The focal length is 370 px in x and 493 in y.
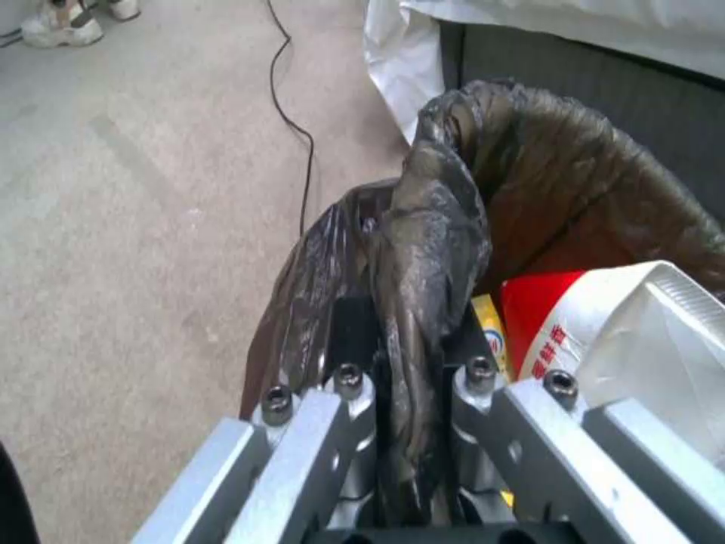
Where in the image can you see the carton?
(605, 316)

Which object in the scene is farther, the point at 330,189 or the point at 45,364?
the point at 330,189

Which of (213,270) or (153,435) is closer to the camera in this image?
(153,435)

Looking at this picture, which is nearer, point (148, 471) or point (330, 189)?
point (148, 471)

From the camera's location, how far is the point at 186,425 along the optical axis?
0.550 meters

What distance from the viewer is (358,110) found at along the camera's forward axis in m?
0.986

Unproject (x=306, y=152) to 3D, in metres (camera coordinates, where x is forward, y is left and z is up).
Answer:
(0.897, 0.134, 0.225)

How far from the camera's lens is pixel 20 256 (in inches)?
29.35

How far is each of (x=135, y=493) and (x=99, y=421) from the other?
0.391 ft

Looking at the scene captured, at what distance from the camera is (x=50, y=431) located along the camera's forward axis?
55.1 cm

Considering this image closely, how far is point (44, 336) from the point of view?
641mm

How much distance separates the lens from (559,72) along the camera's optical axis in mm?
759

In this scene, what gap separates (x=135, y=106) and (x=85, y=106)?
6.03 inches

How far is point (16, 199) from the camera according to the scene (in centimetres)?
84.2

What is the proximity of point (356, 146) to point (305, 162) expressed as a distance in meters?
0.129

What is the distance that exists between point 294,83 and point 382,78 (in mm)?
405

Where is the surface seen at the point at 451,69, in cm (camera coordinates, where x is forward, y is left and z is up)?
(88.0, -21.6, 37.0)

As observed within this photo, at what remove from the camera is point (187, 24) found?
134.4cm
